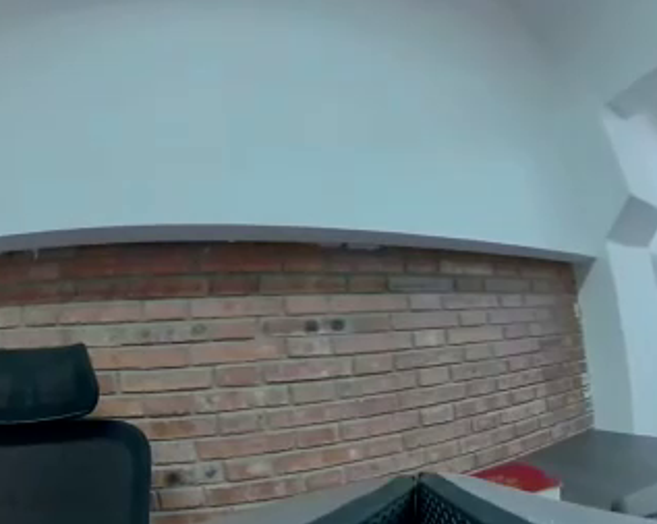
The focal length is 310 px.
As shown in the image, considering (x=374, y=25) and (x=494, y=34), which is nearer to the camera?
(x=374, y=25)

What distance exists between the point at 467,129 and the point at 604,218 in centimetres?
69.7

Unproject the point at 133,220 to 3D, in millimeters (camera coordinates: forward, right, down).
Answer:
(752, -470, -108)

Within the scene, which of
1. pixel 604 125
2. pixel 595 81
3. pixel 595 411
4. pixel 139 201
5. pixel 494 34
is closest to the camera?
pixel 139 201

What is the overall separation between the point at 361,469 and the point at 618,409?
1.086 meters

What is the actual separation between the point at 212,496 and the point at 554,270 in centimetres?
147.3

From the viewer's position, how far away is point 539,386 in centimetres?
92.8

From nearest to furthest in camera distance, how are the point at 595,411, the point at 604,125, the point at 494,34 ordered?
the point at 595,411
the point at 604,125
the point at 494,34

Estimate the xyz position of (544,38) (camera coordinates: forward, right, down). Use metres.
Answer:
(1.427, 1.159, -1.417)

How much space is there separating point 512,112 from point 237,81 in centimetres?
108.1

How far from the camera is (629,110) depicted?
105.9 centimetres

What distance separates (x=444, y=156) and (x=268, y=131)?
0.552 meters

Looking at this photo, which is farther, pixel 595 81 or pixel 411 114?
pixel 595 81

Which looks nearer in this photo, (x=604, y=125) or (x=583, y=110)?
(x=604, y=125)

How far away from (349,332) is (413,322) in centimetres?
20.7

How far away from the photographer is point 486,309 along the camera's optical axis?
98.9 cm

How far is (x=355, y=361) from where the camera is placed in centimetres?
86.0

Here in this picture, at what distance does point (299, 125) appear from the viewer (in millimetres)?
914

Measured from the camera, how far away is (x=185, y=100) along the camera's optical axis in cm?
87.9

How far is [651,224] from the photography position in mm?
978

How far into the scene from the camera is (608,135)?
0.980m

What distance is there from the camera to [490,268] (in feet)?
3.441

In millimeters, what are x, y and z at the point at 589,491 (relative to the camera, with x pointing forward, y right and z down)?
(391, 521, 479)
